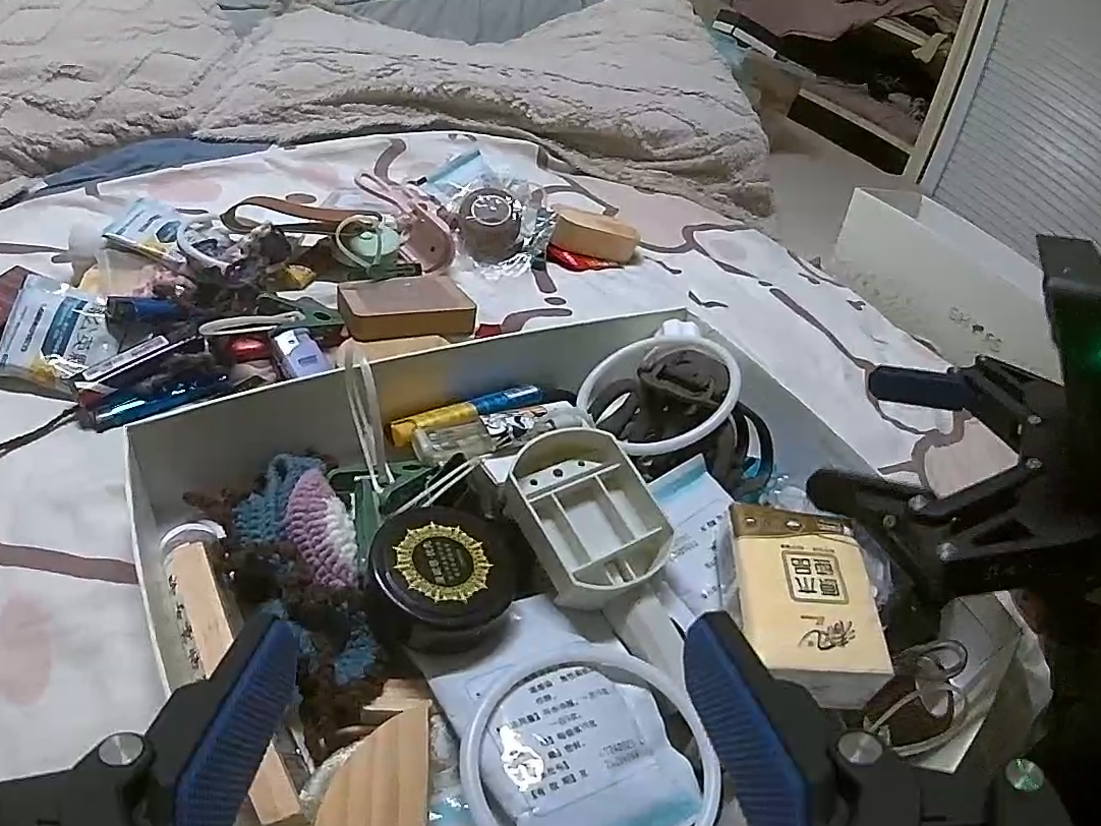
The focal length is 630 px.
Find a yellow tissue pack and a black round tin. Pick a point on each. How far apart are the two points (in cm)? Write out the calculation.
Yellow tissue pack: pixel (812, 601), depth ≈ 18.2 cm
Black round tin: pixel (441, 576), depth ≈ 19.4 cm
Gap in the image plane ≈ 12.1 cm
Depth gap = 19.4 − 18.2 = 1.2 cm
Distance = √(gap in the image plane² + depth gap²) = √(12.1² + 1.2²) = 12.2 cm
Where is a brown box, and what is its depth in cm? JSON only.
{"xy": [405, 306], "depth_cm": 35.1}
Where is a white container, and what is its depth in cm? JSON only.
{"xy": [389, 380], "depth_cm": 27.4}
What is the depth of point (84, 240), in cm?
33.9
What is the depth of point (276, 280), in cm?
38.3
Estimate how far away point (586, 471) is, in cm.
23.5
